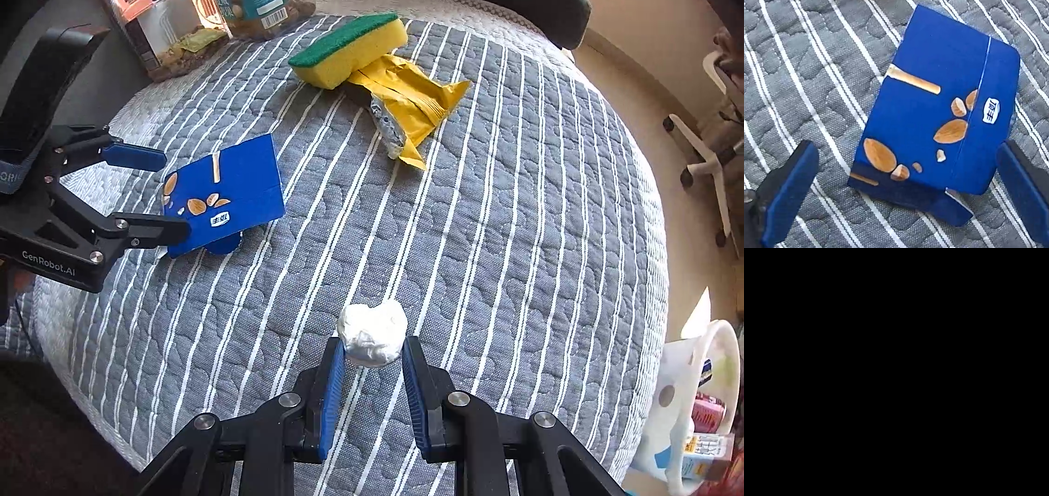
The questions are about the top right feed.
The front-to-back separation from pixel 919,166 back to pixel 1014,245 is 22 mm.
The distance from the camera to the quilt at pixel 776,5 is 141 mm.
The estimated depth of pixel 995,231 from the camera is 143 mm.
